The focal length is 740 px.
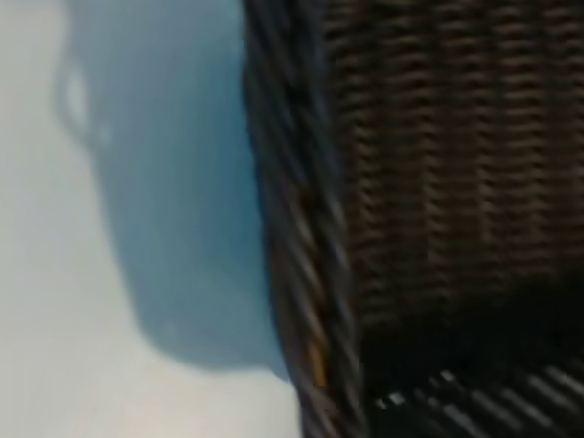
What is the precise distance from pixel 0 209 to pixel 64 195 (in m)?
0.015

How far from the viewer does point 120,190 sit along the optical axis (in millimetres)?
192

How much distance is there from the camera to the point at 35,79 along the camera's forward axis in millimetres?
181

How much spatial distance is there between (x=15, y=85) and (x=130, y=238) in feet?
0.152

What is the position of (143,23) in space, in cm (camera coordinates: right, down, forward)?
(-3.6, -4.8, 18.6)

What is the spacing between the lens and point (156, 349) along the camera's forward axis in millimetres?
203

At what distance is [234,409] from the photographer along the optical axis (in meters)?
0.213

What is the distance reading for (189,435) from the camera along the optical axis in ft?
0.688

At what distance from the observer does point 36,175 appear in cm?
18.5

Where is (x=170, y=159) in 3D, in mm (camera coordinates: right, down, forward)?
(-32, -16, 196)

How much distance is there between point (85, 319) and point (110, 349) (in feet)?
0.035

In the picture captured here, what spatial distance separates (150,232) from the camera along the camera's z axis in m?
0.197

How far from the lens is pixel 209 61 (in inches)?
7.66

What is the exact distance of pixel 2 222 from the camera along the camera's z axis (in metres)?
0.183

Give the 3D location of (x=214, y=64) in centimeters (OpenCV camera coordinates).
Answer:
(-2.0, -4.0, 19.5)
